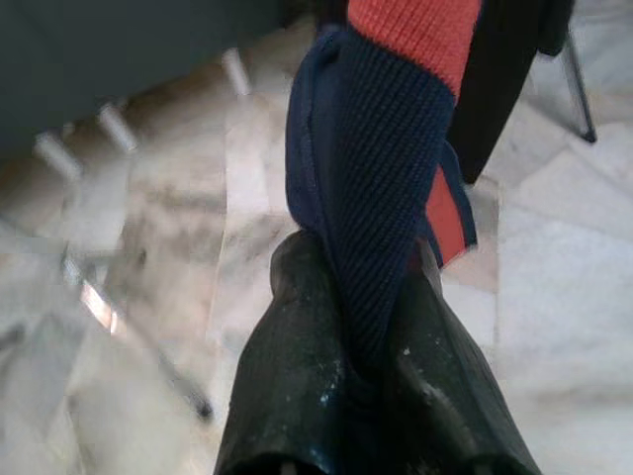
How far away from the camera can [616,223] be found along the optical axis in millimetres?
844

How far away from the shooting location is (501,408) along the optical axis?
60 mm

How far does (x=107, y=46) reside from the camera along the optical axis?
919 mm

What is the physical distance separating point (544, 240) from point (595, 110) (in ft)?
1.380

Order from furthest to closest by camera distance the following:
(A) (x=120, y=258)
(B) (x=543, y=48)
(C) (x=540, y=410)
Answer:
(A) (x=120, y=258)
(C) (x=540, y=410)
(B) (x=543, y=48)

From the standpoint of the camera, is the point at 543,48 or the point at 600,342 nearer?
the point at 543,48

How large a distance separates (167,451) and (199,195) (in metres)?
0.622

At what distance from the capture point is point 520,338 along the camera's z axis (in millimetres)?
758

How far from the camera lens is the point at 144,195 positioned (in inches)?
44.08

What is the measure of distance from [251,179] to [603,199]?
847mm

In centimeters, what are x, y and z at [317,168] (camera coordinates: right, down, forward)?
(0.1, -1.3, 7.1)

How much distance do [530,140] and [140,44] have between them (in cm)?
98.6

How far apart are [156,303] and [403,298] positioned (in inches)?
37.99

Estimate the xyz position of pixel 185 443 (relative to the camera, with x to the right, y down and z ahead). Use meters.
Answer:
(-0.255, 0.400, 0.774)

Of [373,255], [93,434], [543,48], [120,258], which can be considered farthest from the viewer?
[120,258]

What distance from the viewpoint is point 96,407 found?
0.845 meters

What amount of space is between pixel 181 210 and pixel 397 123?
107.8 centimetres

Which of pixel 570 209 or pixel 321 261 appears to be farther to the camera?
pixel 570 209

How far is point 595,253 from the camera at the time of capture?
820 mm

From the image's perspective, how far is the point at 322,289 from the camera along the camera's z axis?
0.209 feet

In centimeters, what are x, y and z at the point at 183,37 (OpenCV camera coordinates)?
(-32.6, -50.5, 97.1)

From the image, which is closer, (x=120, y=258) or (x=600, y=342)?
(x=600, y=342)

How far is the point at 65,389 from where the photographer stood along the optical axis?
2.880ft
